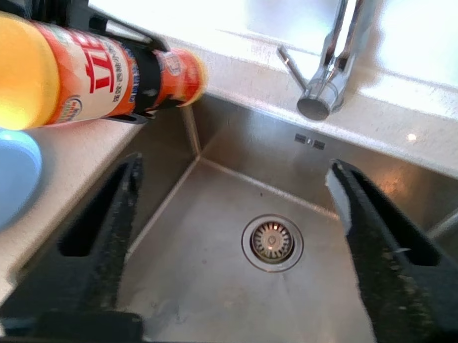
Were the curved chrome tap exchanged with an item placed at the very middle of the picture, in which direction, right or left, would the item be carried? right
To push the curved chrome tap aside, should the gripper travel along the right or left part of the frame? right
Does the curved chrome tap fall short of being as far from the camera as the drain? yes
